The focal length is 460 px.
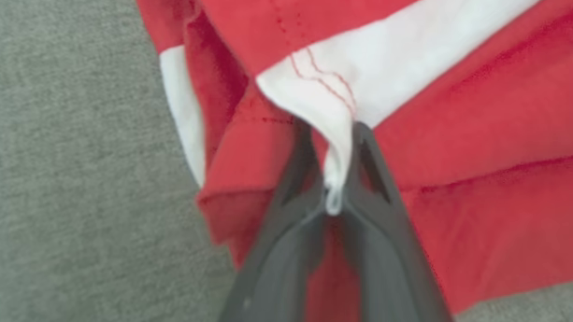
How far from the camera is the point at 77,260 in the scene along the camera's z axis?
98mm

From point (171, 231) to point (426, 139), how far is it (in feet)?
0.190

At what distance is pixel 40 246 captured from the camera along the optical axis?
98mm

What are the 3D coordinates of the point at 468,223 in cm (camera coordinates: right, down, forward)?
(4.3, 1.5, 10.9)

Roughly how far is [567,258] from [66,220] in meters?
0.114

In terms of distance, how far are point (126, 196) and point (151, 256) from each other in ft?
0.044

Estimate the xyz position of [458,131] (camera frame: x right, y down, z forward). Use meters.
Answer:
(0.039, -0.007, 0.101)

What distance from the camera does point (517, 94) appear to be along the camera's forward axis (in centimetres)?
10.4

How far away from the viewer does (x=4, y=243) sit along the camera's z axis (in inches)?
3.85

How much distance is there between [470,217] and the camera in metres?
0.109

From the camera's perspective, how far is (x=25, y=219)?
9.9 centimetres

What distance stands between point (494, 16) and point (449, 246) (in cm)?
5.6

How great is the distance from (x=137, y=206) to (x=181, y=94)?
0.083ft

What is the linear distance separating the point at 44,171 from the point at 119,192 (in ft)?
0.053

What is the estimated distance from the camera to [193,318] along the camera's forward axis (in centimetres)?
9.8

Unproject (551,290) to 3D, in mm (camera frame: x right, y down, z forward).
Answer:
(64, 31, 110)

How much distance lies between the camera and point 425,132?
0.331 ft

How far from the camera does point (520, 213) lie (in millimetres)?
110
